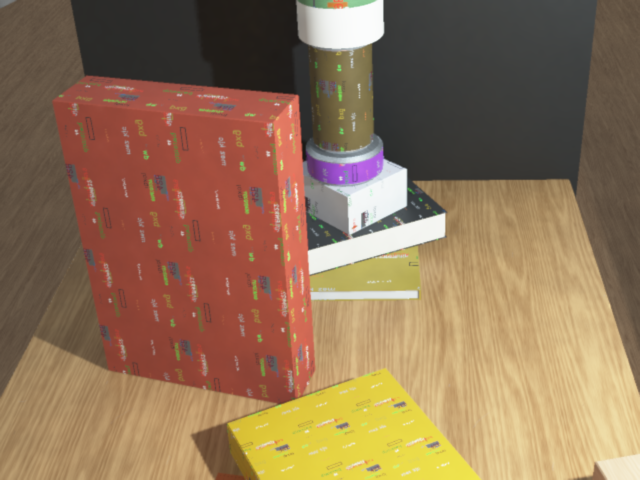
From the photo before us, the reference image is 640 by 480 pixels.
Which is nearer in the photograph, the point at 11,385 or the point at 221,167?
the point at 221,167

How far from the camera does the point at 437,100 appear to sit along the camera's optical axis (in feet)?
3.855

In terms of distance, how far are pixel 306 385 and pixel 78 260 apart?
360 millimetres

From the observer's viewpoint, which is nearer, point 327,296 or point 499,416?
point 499,416

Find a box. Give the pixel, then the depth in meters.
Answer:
(193,232), 0.807 meters

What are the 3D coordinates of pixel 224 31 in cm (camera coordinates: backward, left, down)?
(-114.7, 11.5, -25.1)

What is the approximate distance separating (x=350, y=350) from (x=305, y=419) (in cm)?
14.5

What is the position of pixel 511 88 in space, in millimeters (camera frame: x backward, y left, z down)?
(-1160, -233, -184)

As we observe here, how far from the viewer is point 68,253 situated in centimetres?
229.9

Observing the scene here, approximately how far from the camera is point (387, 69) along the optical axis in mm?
1158

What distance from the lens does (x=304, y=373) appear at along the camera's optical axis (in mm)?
887

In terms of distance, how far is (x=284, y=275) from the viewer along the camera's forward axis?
800 millimetres

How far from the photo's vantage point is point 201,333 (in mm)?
866

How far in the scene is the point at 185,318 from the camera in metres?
0.863

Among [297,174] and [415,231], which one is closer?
[297,174]

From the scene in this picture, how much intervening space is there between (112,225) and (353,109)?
0.971 ft

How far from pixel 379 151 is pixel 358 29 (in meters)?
0.146

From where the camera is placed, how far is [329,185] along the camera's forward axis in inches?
40.84
